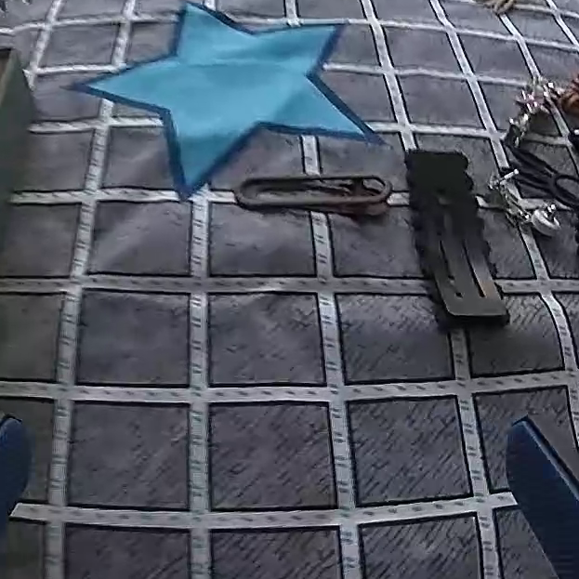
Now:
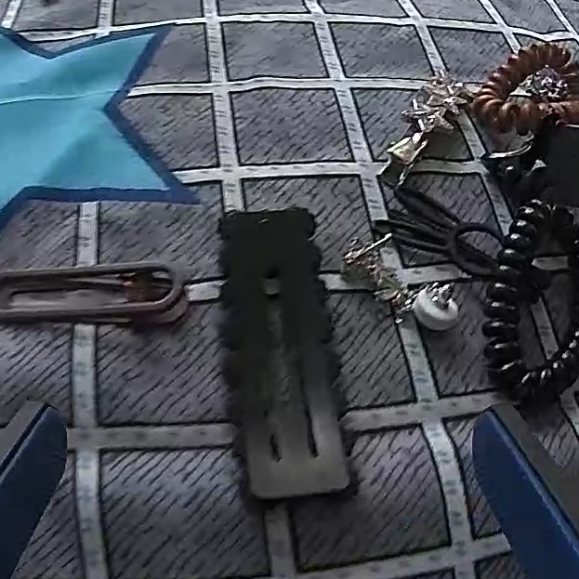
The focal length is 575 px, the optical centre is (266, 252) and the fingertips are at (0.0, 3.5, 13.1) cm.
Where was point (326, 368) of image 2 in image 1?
[482, 249]
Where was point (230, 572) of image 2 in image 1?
[428, 374]
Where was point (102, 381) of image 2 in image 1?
[336, 247]
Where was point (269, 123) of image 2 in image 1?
[426, 97]
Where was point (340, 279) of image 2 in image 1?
[483, 200]
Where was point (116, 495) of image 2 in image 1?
[350, 321]
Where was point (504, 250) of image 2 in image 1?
out of view
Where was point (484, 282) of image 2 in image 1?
[574, 211]
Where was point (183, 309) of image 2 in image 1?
[385, 207]
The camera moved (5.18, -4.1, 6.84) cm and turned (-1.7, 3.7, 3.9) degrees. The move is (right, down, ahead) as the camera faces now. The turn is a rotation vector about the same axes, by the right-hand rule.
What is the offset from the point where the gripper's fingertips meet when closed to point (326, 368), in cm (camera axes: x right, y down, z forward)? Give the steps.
Match in image 1: (482, 249)
Lens distortion: small
Without the rotation = (482, 249) rotated by (1.7, -3.7, -3.9) degrees = (440, 219)
Disparity in y = 219 - 368 = -149 px
Pixels from centre = 219 - 252 = -33 px
Depth = (focal length * move down - pixels from centre * move ahead) / disparity = (575 * (-4.1) - (-33) * 6.84) / (-149) = (-2357.5 - (-225.72)) / (-149) = -2131.78 / (-149) = 14.3 cm
Right of the camera = (x - centre x) * depth / focal length = (326 - 266) * 14.3 / 575 = 1.5 cm
Down from the camera = (y - centre y) * depth / focal length = (368 - 252) * 14.3 / 575 = 2.9 cm
From the fingertips = (right, down, depth) - fingertips = (1.5, 2.9, 14.3) - (0.0, 3.5, 13.1) = (1.5, -0.6, 1.2) cm
Between the fingers? maybe
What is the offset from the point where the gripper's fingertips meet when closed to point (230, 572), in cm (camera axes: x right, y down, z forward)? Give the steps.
Match in image 1: (428, 374)
Lens distortion: too large to triangulate
Depth: about 11.6 cm
Right of the camera: about -0.8 cm
Down from the camera: about 7.3 cm
From the fingertips = (right, down, depth) - fingertips = (-0.8, 7.3, 11.6) - (0.0, 3.5, 13.1) = (-0.8, 3.8, -1.5) cm
Between the fingers? no
